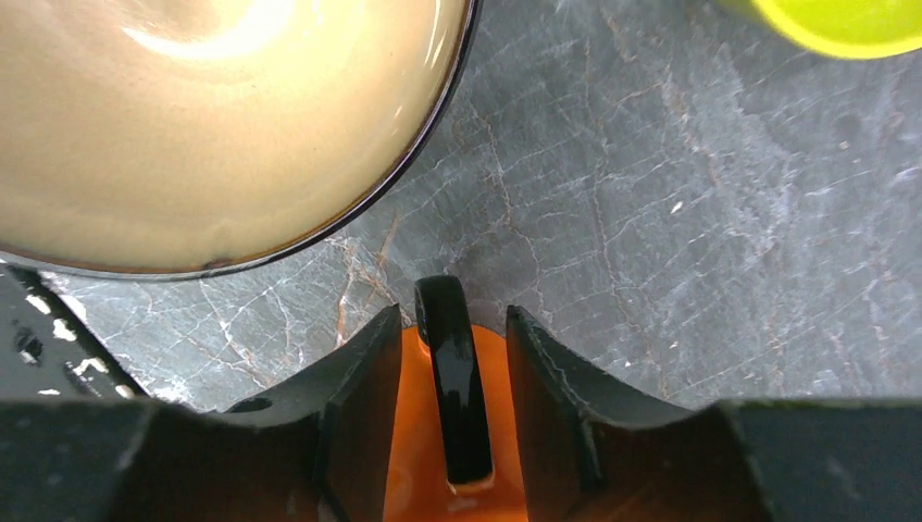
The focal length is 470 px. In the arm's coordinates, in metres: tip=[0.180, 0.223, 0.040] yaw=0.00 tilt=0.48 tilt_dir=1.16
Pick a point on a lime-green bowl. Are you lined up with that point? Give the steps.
Lime-green bowl: pixel (859, 29)
Where the gripper would land: (453, 315)
Offset right in the picture ≈ 0.106 m
Offset up in the picture ≈ 0.082 m
Picture right, in the arm's axes = (cos(yaw), sin(yaw)) = (cos(0.00), sin(0.00)) = (1.000, 0.000)
Picture up, in the arm's axes = (-sin(yaw), cos(yaw)) = (0.000, 1.000)
Move = offset right × picture right + offset up × picture up = 0.106 × (1.000, 0.000) + 0.082 × (0.000, 1.000) = (0.106, 0.082) m
Target = tip + move = (0.180, 0.223) + (0.106, 0.082) = (0.286, 0.305) m
Length of the move = √(0.106² + 0.082²) = 0.134 m
Lined up (within 0.02 m)? 0.134 ≥ 0.02, so no
